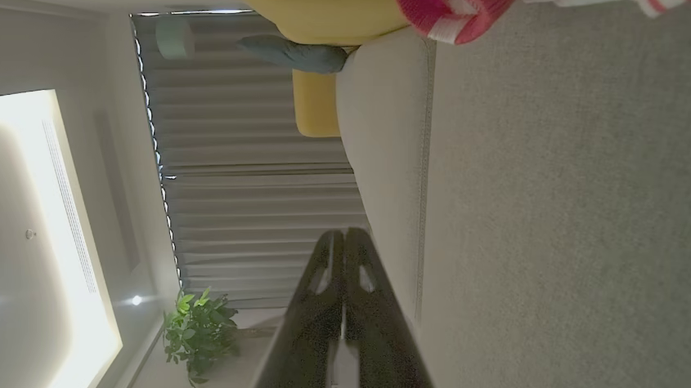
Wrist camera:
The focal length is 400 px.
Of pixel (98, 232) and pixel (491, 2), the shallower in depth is pixel (491, 2).
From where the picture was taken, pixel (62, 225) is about 2.84 m away.
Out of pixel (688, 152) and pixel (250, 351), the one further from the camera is pixel (250, 351).
